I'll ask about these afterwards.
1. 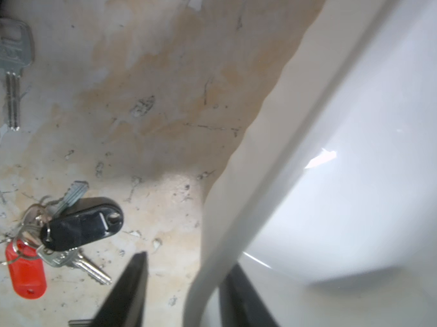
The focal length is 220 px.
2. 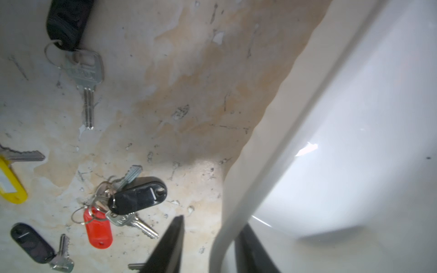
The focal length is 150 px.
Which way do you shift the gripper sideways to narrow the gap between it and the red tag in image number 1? left
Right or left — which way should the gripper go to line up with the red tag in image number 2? left
